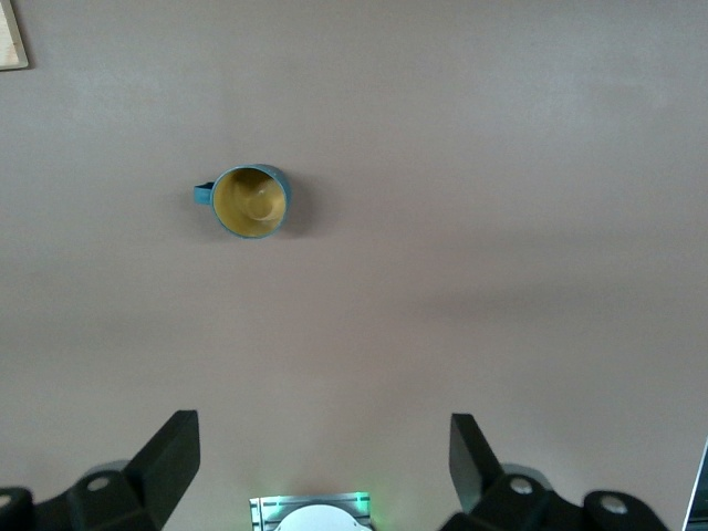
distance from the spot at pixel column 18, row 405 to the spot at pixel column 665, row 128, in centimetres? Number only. 99.4
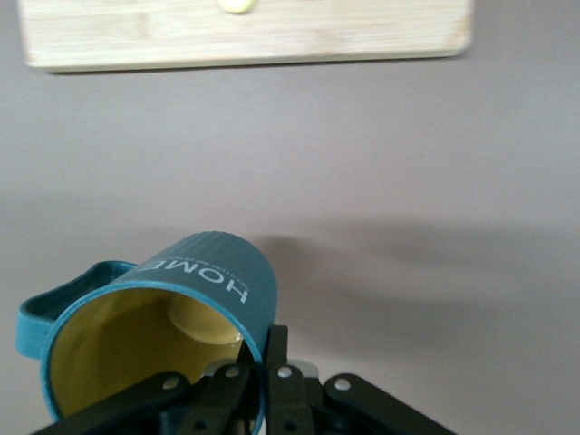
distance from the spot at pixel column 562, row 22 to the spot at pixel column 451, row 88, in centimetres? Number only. 8.2
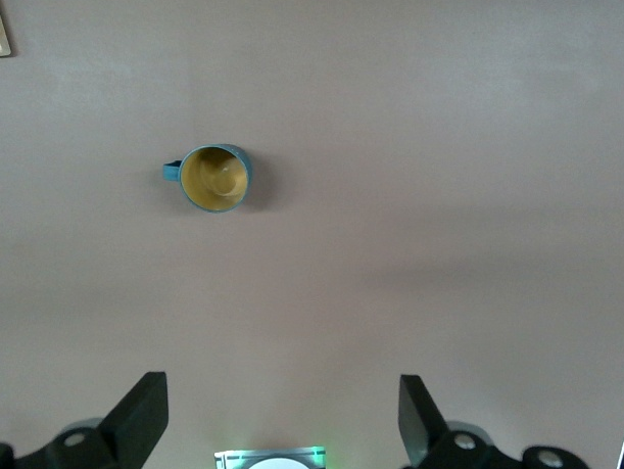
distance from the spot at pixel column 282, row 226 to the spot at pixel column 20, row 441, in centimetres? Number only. 58.8
